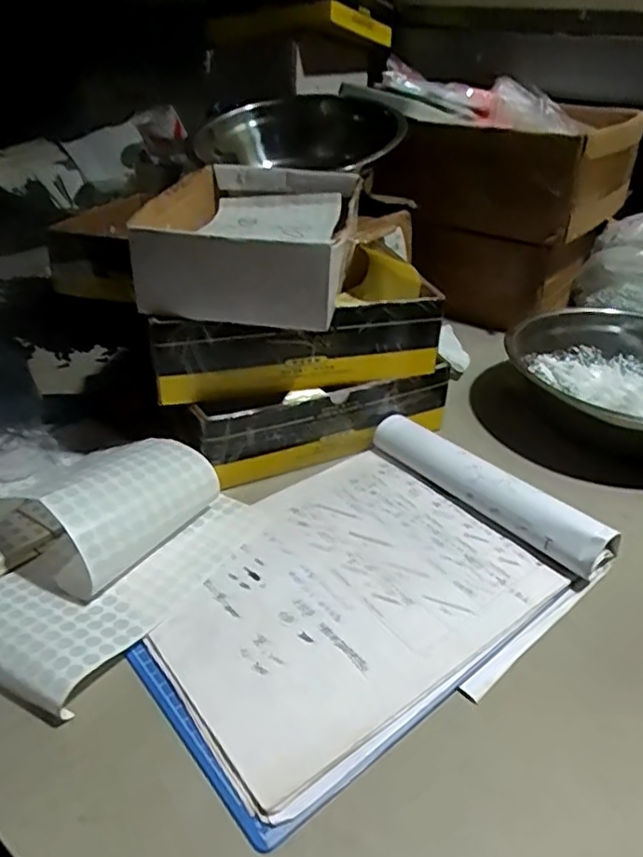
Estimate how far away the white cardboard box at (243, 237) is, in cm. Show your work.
Endpoints: (128, 244), (352, 244)
Actual size ≈ 19.4 cm
Size in pixels = 352 - 128 = 224 px
Focal length ≈ 640 px
Distance = focal length · actual size / size in pixels = 640 · 19.4 / 224 = 55.4 cm
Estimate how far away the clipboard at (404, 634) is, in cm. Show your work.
Endpoints: (230, 815), (617, 531)
Actual size ≈ 33.8 cm
Size in pixels = √((617 - 230)² + (815 - 531)²) = 480 px
Distance = focal length · actual size / size in pixels = 640 · 33.8 / 480 = 45.1 cm
